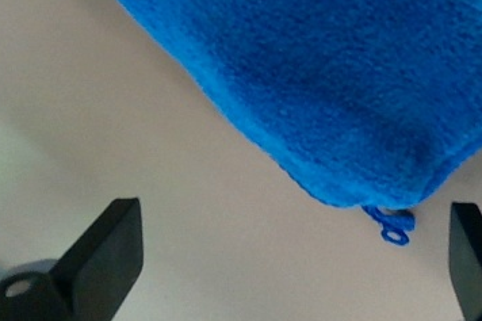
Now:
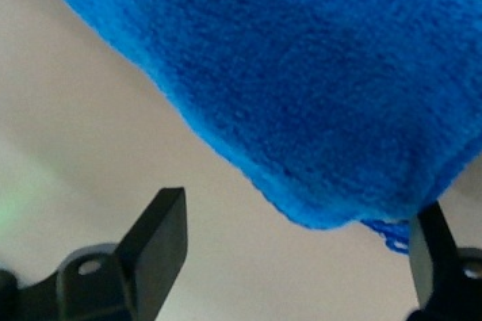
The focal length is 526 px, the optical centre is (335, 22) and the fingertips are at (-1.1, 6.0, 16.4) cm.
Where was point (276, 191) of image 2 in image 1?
[302, 173]
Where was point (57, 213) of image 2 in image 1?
[31, 187]
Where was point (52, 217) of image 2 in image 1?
[24, 191]
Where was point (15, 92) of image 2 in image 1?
[16, 67]
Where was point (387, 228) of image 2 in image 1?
[384, 217]
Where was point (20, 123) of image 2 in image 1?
[14, 98]
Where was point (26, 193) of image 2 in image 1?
[1, 165]
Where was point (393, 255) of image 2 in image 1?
[385, 243]
